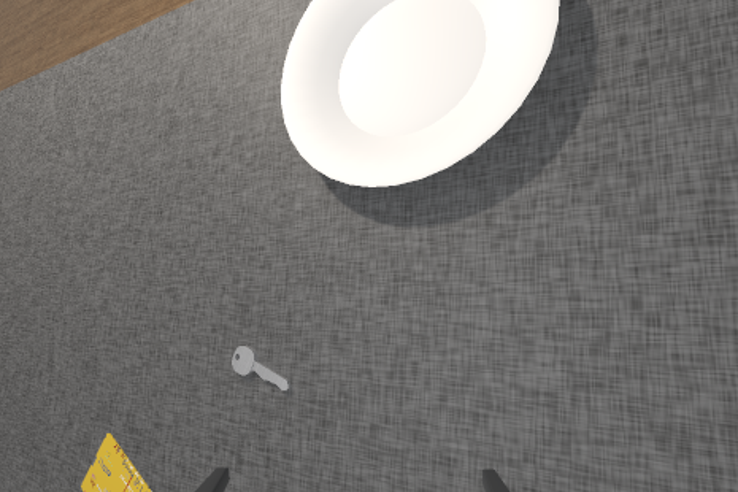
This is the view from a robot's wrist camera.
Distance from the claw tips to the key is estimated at fourteen centimetres.
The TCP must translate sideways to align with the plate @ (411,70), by three centimetres to the right.
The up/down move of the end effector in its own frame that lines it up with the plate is seventeen centimetres up.
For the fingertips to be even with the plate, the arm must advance fourteen centimetres.
